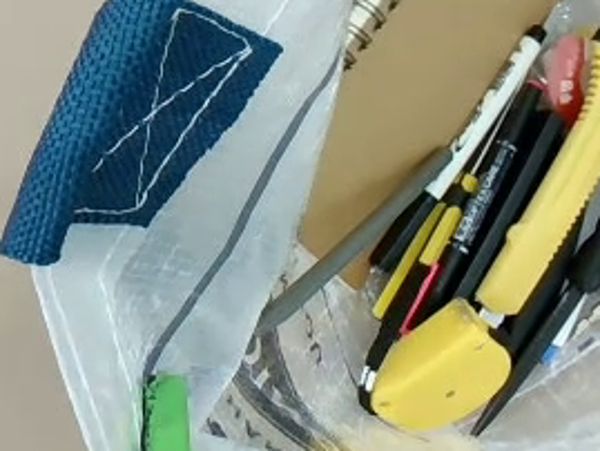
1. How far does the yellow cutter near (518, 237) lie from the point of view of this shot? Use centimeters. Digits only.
31.7
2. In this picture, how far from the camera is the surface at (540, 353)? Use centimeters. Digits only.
33.5
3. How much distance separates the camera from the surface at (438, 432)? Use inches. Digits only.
13.5
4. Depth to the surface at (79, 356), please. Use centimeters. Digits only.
10.9
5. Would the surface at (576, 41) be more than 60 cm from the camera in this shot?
no
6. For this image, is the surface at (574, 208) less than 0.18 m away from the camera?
no
